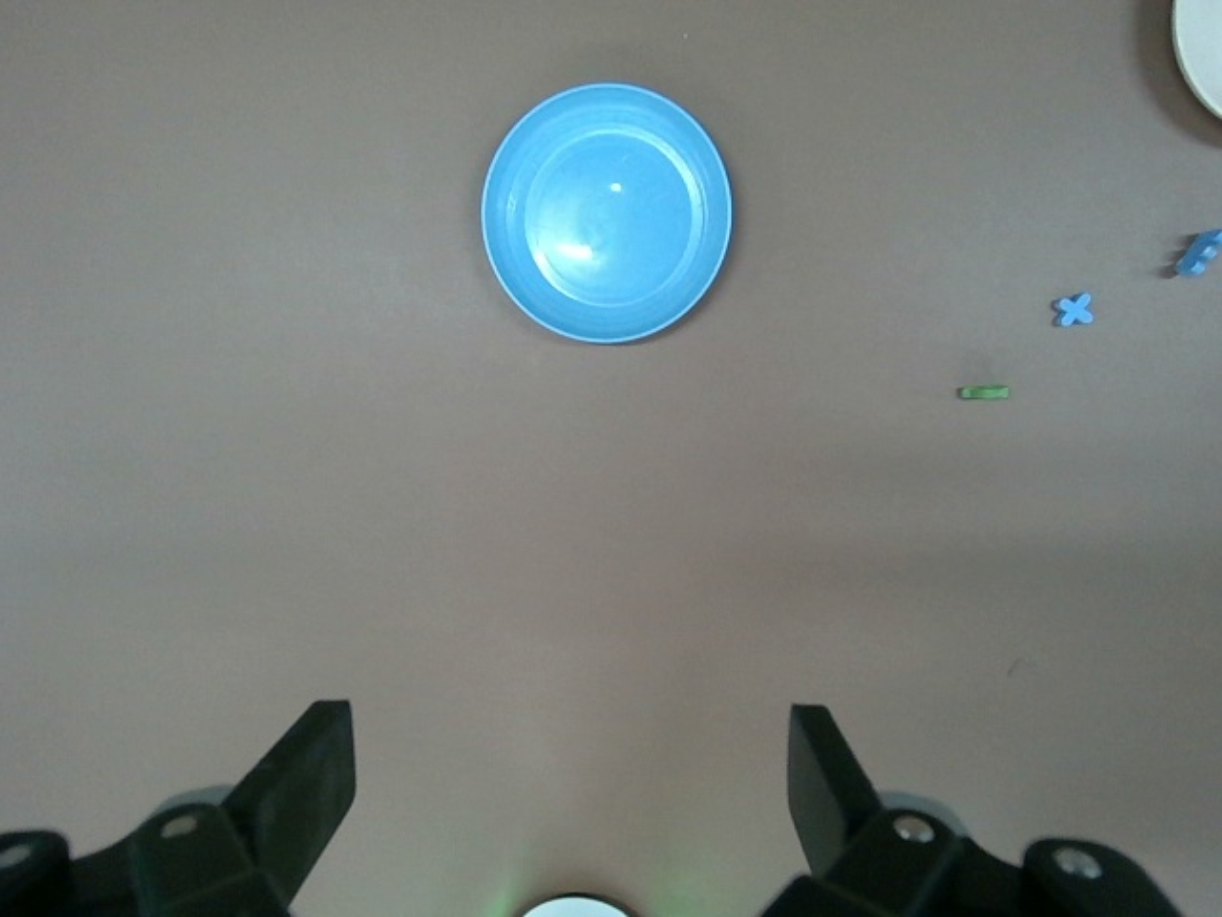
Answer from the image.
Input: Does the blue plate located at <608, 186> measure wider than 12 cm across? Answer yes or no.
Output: Yes
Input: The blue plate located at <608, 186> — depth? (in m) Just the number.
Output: 0.602
